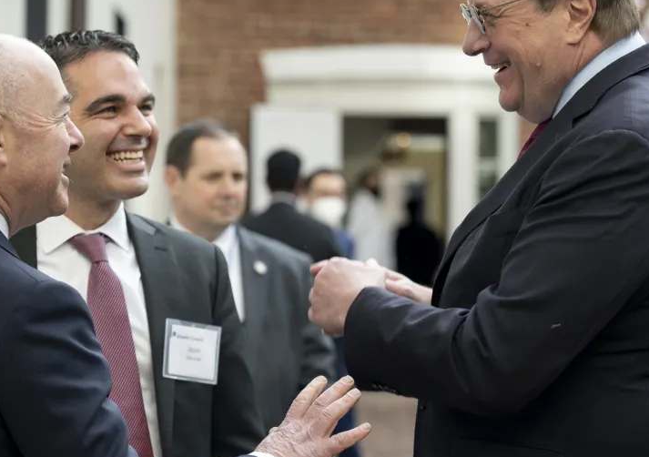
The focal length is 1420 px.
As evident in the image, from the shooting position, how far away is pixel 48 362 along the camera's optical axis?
1.97 meters

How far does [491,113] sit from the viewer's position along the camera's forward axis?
16.5 m

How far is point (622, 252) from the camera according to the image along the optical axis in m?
2.20

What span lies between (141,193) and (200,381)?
47cm

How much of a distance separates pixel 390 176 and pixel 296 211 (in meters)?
12.7

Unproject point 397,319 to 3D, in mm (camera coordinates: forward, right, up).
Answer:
(2374, 122, -153)

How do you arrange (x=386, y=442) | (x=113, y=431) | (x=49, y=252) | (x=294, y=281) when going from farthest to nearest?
(x=386, y=442)
(x=294, y=281)
(x=49, y=252)
(x=113, y=431)

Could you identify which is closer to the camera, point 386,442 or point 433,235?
point 386,442

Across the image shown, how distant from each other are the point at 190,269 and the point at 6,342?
106 centimetres

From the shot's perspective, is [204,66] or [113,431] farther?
[204,66]

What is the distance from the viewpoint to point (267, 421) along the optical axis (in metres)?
5.05

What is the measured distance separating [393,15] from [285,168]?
30.3 ft

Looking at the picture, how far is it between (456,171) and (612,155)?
14170 mm

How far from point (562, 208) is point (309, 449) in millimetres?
568

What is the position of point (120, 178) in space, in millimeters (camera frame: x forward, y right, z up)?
(2961, -426, 104)

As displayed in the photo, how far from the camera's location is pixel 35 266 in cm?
293

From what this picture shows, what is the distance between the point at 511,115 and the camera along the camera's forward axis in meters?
16.5

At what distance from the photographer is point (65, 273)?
2.89m

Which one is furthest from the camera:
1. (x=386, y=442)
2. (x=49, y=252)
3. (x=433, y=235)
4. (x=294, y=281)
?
(x=433, y=235)

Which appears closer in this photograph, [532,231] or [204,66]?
[532,231]

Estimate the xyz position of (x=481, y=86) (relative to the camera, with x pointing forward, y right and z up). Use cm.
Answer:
(1646, 181, 164)

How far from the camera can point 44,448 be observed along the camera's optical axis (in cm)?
196

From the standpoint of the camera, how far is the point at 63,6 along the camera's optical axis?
8.44 meters
